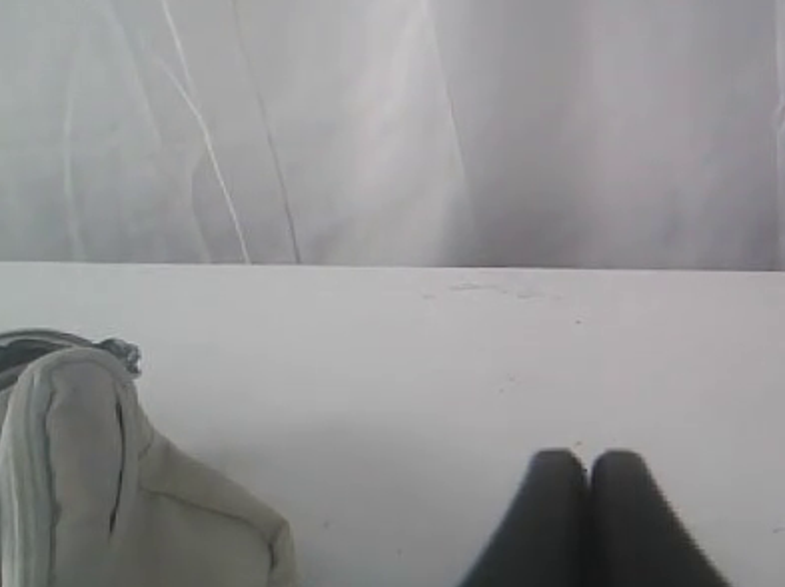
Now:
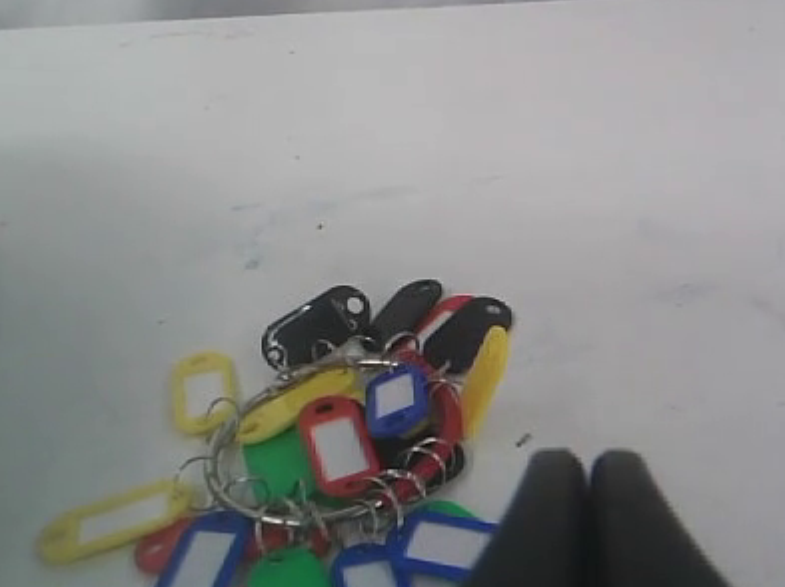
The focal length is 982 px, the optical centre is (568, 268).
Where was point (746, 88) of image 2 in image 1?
out of view
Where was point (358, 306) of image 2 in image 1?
out of view
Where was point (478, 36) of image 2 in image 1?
[756, 319]
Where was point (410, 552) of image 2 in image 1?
out of view
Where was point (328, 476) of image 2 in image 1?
out of view
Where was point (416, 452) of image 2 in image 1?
out of view
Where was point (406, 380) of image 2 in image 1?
out of view
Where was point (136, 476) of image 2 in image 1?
out of view
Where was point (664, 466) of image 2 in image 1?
out of view
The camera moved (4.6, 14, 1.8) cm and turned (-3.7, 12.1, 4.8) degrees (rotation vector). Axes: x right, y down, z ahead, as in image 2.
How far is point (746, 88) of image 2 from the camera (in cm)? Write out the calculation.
Match in image 1: out of view, so can't triangulate
Depth ≈ 57.9 cm
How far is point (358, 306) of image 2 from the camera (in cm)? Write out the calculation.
Match in image 1: out of view, so can't triangulate
Depth ≈ 39.1 cm
